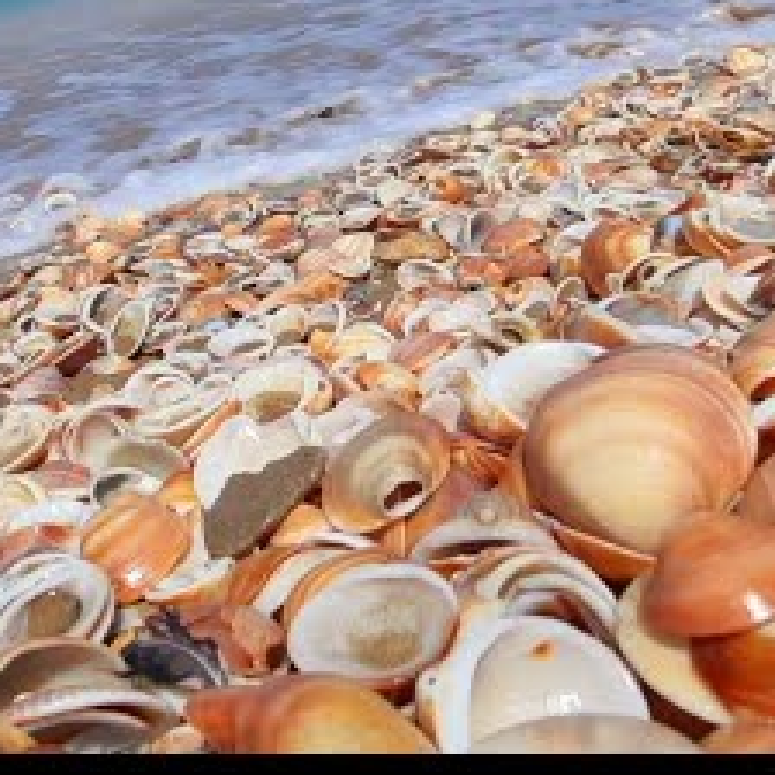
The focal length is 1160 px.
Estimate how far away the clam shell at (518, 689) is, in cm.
25.8
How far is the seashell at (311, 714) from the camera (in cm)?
25.5
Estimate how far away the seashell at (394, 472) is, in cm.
36.5
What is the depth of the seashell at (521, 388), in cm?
38.1
